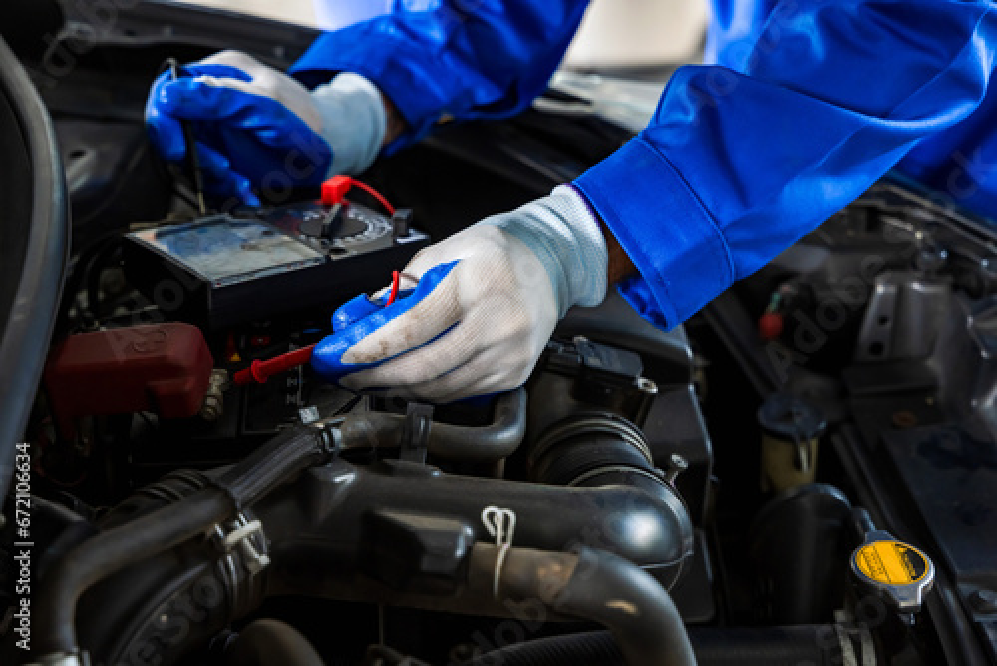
**Question:** Let's figure out how wide the red engine component located at 128,373 is. Tell me briefly.
**Answer:** Looks like 41 mm.

**Question:** Compute the depth of the red engine component located at 128,373 in camera coordinates. Tell me briefly.
**Answer:** I'd estimate 705 mm.

**Question:** What's the camera's distance to the black rubber hose located at 166,531? Tell me briefly.
**Answer:** It's about 597 mm away.

**Question:** Tell me how far into the scene the hose clamp located at 501,537 sits, measured from the camera. Tell me briefly.
**Answer:** It's 660 mm away.

